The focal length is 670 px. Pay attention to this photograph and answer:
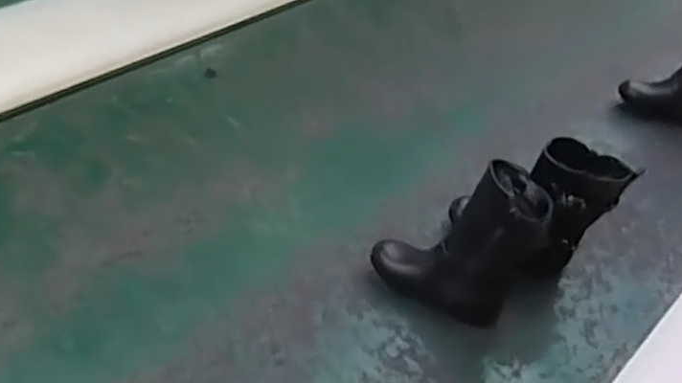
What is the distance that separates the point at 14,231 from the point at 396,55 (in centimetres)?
75.5

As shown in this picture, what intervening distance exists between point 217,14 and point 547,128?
2.021 ft

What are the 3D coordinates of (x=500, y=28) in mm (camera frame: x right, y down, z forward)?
(337, -345, 1415)

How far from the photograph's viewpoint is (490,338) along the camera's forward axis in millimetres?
790

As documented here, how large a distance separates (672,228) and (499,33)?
60.1 cm

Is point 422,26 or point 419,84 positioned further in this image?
point 422,26

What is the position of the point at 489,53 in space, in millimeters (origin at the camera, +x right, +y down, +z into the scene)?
(295, -274, 1325)

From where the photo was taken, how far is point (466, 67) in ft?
4.197

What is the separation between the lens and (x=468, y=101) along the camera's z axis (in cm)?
119.2

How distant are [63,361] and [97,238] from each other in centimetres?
17.0

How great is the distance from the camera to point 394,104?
1.162 metres

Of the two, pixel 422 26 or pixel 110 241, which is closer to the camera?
pixel 110 241

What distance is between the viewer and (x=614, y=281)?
0.870m

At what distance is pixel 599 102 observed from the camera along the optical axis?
3.910 feet

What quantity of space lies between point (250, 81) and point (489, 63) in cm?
46.9

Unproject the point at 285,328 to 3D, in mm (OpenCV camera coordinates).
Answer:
(-63, 158, 769)

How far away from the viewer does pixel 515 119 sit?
3.762ft

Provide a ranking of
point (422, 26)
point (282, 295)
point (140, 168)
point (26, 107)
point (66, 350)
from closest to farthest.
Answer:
point (66, 350)
point (282, 295)
point (140, 168)
point (26, 107)
point (422, 26)

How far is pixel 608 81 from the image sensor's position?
4.096 feet

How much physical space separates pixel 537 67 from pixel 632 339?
651mm

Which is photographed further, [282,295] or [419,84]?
[419,84]

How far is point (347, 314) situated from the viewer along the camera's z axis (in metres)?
0.797

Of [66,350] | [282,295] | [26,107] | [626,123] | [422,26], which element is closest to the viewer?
[66,350]
